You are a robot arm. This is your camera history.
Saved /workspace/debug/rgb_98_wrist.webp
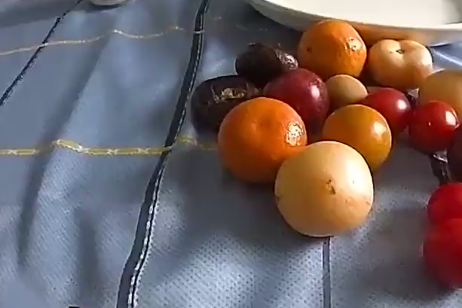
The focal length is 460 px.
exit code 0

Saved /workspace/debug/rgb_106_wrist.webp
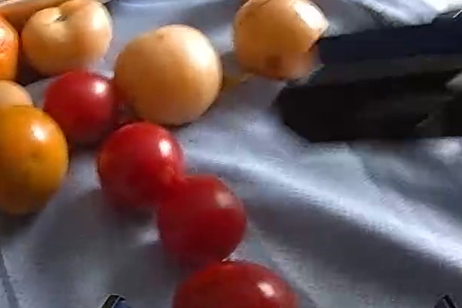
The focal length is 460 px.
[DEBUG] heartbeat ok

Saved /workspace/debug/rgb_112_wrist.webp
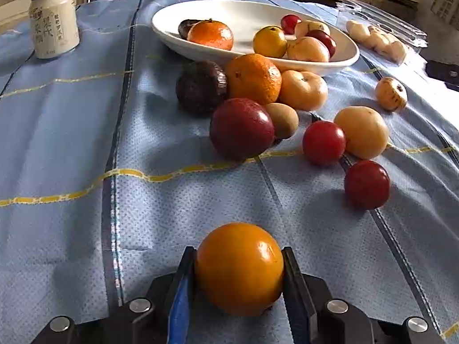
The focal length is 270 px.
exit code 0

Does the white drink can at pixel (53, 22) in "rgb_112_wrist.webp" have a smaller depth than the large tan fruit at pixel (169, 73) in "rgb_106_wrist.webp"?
no
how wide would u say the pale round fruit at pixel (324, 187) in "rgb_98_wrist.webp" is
0.046m
